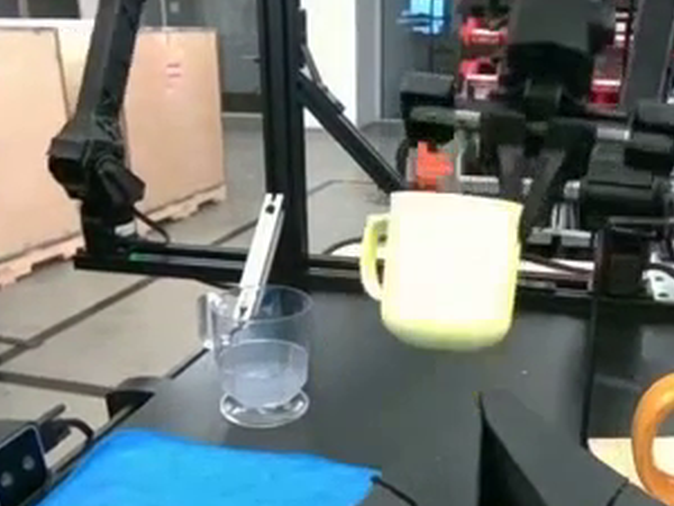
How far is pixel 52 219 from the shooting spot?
3.111m

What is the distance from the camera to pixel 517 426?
0.086 m

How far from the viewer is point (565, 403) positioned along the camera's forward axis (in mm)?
538

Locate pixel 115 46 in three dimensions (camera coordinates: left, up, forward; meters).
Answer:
(0.233, 0.219, 0.802)

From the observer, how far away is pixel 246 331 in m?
0.521

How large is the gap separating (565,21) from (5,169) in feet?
9.405

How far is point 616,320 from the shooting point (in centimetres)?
69.5

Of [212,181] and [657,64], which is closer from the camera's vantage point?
[657,64]

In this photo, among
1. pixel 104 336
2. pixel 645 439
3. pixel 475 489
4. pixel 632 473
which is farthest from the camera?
pixel 104 336

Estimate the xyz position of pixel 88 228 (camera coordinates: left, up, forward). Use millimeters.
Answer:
(285, 27, 866)

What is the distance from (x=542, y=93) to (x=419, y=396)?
0.251m

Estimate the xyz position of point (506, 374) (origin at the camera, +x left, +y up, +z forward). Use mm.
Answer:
(-143, -102, 592)

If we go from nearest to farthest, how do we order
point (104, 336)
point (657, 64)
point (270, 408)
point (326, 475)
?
point (326, 475), point (270, 408), point (657, 64), point (104, 336)

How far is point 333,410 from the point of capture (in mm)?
547

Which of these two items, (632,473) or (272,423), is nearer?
(632,473)

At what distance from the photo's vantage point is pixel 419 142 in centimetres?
50.0

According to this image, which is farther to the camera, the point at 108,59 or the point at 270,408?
the point at 108,59

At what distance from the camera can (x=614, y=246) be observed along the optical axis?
0.707 m

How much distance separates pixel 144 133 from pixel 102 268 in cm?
283.5

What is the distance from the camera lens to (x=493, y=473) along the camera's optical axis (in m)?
0.081

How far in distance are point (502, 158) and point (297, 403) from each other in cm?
23.5

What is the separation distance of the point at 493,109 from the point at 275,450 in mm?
270

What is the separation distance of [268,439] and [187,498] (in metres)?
0.080
